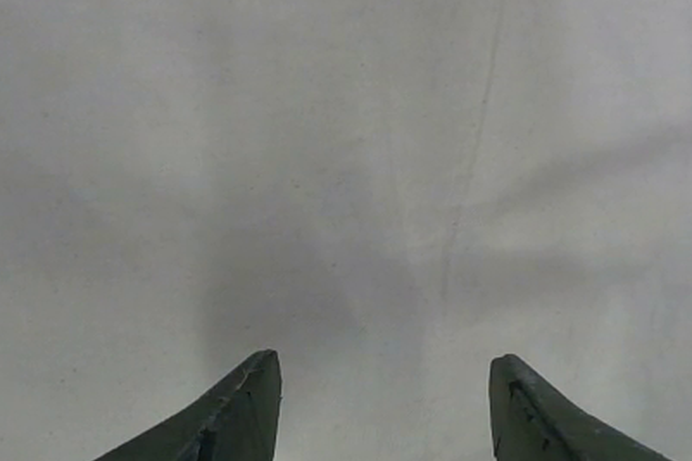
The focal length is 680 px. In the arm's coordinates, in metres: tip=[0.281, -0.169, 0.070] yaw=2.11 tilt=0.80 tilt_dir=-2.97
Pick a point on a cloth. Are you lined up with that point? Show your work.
Cloth: at (394, 128)
Spot straight below the gripper: (325, 327)
Gap right in the image ≈ 0.021 m
Gap up in the image ≈ 0.057 m
Image right, in the arm's axes = (cos(yaw), sin(yaw)) = (cos(2.11), sin(2.11)) = (-0.513, 0.858)
Image up, in the arm's axes = (-sin(yaw), cos(yaw)) = (-0.858, -0.513)
Move = gap right × image right + gap up × image up = 0.021 × (-0.513, 0.858) + 0.057 × (-0.858, -0.513) = (-0.060, -0.011) m
Goal = tip + move = (0.281, -0.169) + (-0.060, -0.011) = (0.221, -0.180) m
Distance to move = √((-0.060)² + (-0.011)²) = 0.061 m
Lined up (within 0.02 m)? 0.061 ≥ 0.02, so no
